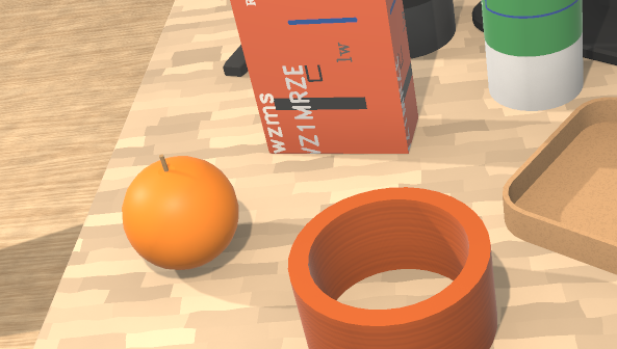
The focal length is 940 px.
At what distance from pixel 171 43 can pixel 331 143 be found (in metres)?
0.227

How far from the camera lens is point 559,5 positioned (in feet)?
1.808

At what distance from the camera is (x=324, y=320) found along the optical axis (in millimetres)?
421

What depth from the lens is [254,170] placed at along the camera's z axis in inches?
23.54

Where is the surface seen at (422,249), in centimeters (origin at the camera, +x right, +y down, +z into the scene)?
(5.9, 3.9, 48.9)

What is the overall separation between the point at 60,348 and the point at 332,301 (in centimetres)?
16.6

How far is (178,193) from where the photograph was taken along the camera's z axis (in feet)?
1.634

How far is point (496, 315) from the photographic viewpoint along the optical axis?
0.459 m

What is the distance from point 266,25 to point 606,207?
0.706 ft

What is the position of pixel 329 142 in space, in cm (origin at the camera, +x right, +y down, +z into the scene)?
(1.3, -2.0, 59.1)

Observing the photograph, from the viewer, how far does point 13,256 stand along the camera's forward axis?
1828 mm

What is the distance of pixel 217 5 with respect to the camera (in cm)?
79.9

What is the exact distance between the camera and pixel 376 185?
1.848 ft

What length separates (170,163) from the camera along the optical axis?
51.5 centimetres

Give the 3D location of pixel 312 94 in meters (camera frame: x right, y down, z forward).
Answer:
(0.003, -0.049, 0.571)
